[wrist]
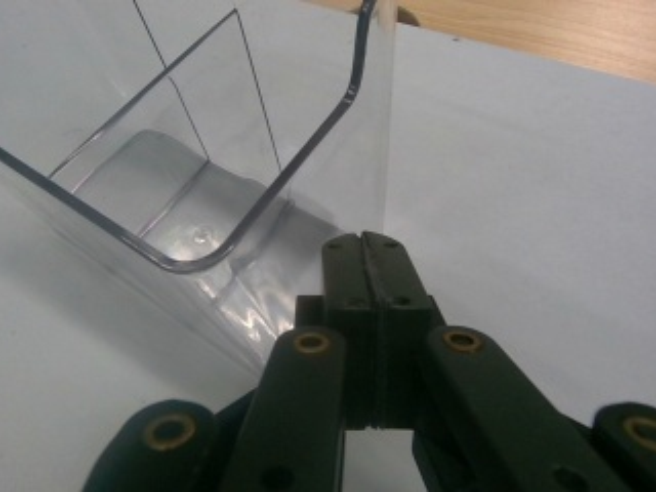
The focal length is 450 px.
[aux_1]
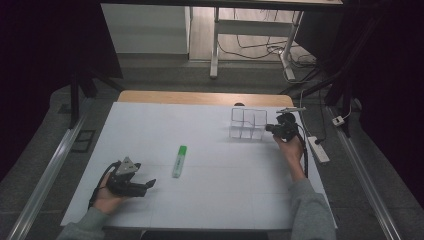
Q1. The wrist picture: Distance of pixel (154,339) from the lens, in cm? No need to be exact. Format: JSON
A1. {"result_cm": 15}

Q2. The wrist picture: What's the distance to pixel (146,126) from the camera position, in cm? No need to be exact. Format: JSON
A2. {"result_cm": 21}

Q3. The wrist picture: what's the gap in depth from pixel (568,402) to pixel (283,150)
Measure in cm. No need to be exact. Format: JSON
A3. {"result_cm": 6}

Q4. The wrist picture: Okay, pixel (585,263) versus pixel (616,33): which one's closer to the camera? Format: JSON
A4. {"result": "pixel (585,263)"}

